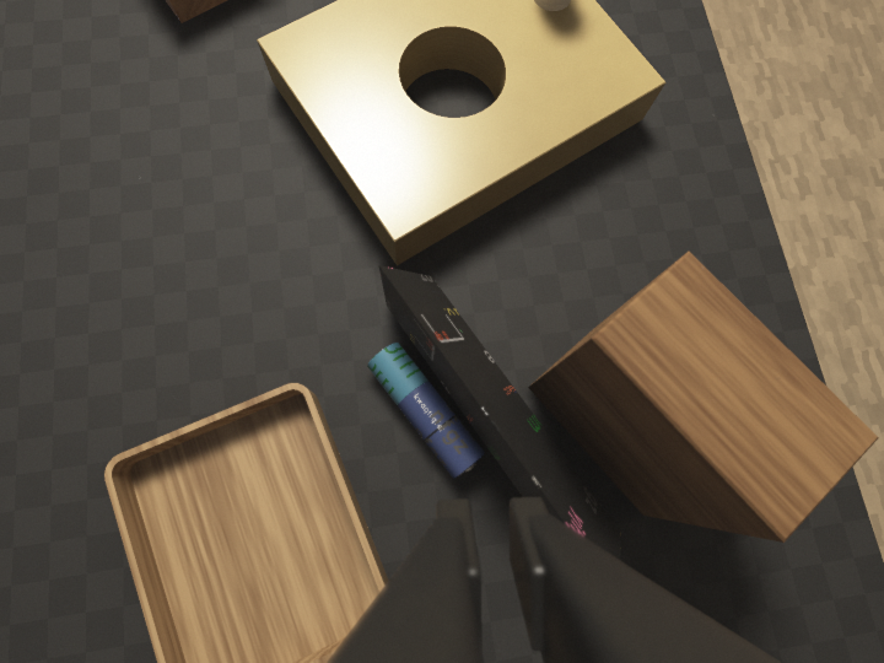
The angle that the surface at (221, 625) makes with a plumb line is 90 deg.
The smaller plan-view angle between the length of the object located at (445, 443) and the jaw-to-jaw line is 53 deg.
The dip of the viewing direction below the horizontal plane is 75 deg.
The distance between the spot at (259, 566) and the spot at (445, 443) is 10 cm.
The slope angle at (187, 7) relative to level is 90 deg.
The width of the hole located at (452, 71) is 5 cm.
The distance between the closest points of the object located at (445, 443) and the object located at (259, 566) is 3 cm.
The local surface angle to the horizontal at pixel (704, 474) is 90 deg.
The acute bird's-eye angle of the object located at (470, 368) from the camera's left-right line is 55 deg.
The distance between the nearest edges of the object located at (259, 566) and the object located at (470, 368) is 5 cm.
